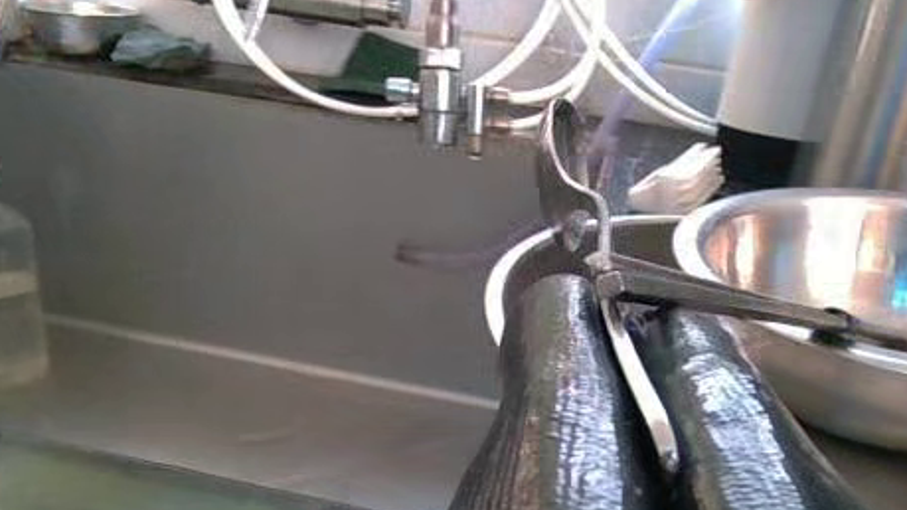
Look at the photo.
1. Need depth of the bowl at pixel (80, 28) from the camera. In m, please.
~0.575 metres.
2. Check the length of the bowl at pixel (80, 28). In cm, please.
~8.1 centimetres.
